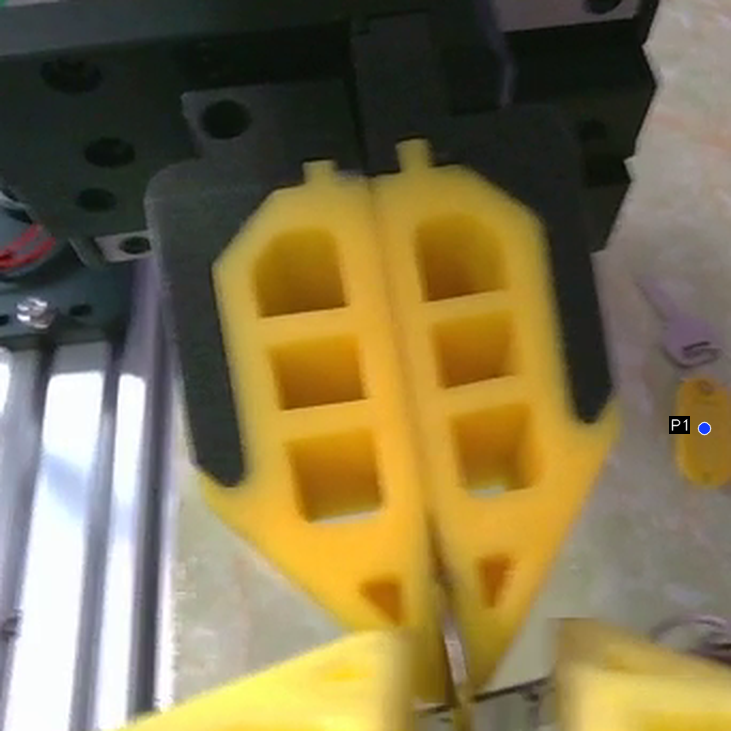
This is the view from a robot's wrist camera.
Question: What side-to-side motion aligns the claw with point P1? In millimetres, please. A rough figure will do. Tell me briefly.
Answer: Around 93 millimetres right.

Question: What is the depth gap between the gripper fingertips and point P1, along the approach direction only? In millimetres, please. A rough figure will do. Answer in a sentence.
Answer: That'd be 220 millimetres.

